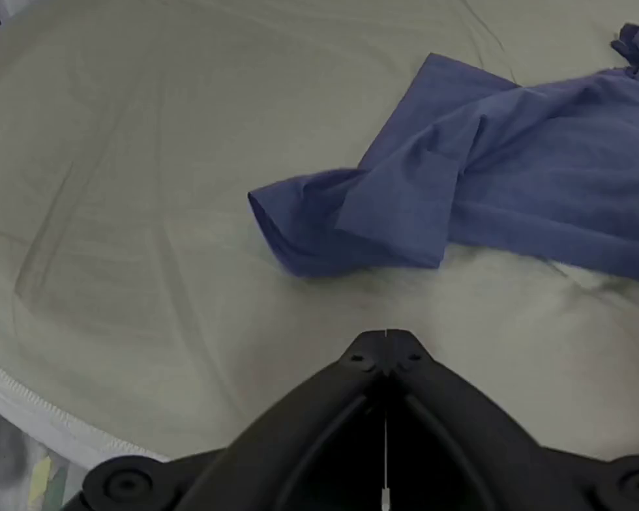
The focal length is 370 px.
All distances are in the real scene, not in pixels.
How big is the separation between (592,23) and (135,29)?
2.274 feet

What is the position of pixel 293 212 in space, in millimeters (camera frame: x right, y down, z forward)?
(-15, -25, 214)

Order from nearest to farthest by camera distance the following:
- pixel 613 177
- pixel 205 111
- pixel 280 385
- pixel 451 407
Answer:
1. pixel 451 407
2. pixel 280 385
3. pixel 613 177
4. pixel 205 111

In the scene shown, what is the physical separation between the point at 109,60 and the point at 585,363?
51.8 centimetres

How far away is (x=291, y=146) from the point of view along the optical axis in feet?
0.884

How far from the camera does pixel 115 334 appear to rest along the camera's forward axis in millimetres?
203

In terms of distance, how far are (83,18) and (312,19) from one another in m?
0.371

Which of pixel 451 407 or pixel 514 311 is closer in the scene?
pixel 451 407

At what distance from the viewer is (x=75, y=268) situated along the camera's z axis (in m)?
0.225

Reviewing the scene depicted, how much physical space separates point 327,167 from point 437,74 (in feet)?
0.505

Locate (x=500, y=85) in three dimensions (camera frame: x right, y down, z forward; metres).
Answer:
(0.171, -0.158, 0.296)

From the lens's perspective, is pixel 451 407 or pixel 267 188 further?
pixel 267 188

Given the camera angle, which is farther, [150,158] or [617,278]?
[150,158]

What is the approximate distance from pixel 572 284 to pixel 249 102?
0.288m

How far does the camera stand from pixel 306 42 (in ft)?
1.128

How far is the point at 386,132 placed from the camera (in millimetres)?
269

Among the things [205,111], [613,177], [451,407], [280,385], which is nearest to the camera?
[451,407]

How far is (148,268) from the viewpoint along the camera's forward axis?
0.225 m

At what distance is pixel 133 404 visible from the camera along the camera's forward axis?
0.181 metres

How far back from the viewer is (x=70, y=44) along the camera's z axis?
37.7 centimetres

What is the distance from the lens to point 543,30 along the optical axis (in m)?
0.369

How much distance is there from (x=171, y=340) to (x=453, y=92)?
293 millimetres

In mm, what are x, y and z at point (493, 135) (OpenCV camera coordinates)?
(126, -84, 237)
